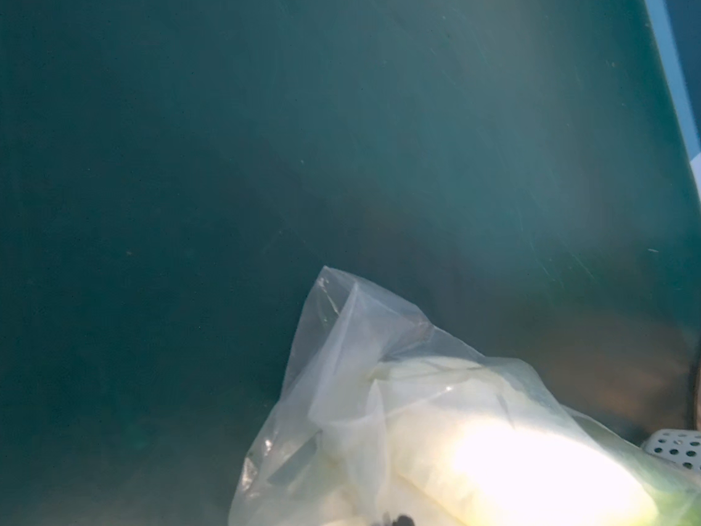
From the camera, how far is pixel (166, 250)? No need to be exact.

about 125mm

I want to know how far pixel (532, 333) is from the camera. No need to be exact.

about 236mm

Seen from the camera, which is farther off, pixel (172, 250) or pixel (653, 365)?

pixel (653, 365)

